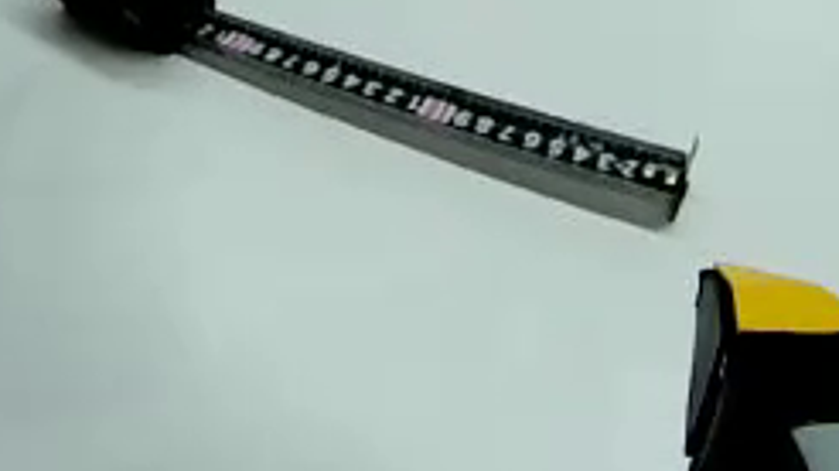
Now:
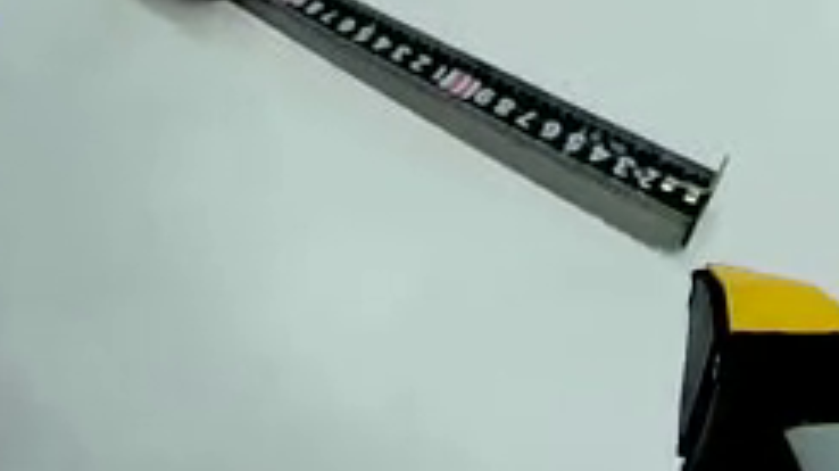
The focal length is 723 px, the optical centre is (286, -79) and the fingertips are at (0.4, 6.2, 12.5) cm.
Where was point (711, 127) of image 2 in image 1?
[677, 117]
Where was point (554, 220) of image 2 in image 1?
[544, 220]
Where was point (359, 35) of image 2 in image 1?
[326, 76]
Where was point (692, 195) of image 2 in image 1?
[672, 176]
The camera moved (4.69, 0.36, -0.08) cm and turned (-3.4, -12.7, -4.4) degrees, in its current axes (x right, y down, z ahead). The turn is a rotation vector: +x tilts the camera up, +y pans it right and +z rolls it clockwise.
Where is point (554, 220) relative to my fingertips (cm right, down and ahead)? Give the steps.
Match in image 1: (544, 220)
Lens distortion: large, but it mostly cancels out here
Without the rotation = (544, 220) rotated by (3.4, 12.7, 4.4) degrees = (709, 227)
Shift in x = 709 - 554 = 155 px
Pixels from centre = 709 - 286 = 423 px
Depth = (focal length × move right - pixels from centre × move ahead) / shift = (723 × 4.69 - 423 × (-0.08)) / 155 = (3390.87 - (-33.84)) / 155 = 3424.71 / 155 = 22.1 cm
Right of the camera ≈ 9.2 cm
Down from the camera ≈ 10.2 cm
From the fingertips = (right, down, depth) - fingertips = (9.2, 10.2, 22.1) - (0.4, 6.2, 12.5) = (8.8, 4.0, 9.6) cm
If I closed now, would that point be between the fingertips? no
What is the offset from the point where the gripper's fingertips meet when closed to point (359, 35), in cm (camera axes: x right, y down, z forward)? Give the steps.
Match in image 1: (326, 76)
Lens distortion: small
Without the rotation = (326, 76) rotated by (3.4, 12.7, 4.4) degrees = (479, 45)
Shift in x = 479 - 359 = 120 px
Pixels from centre = 479 - 286 = 193 px
Depth = (focal length × move right - pixels from centre × move ahead) / shift = (723 × 4.69 - 193 × (-0.08)) / 120 = (3390.87 - (-15.44)) / 120 = 3406.31 / 120 = 28.4 cm
Right of the camera = (x - centre x) × depth / focal length = (359 - 286) × 28.4 / 723 = 2.9 cm
Down from the camera = (y - centre y) × depth / focal length = (35 - (-79)) × 28.4 / 723 = 4.5 cm
From the fingertips = (right, down, depth) - fingertips = (2.9, 4.5, 28.4) - (0.4, 6.2, 12.5) = (2.5, -1.7, 15.9) cm
If I closed now, would that point be between the fingertips? no
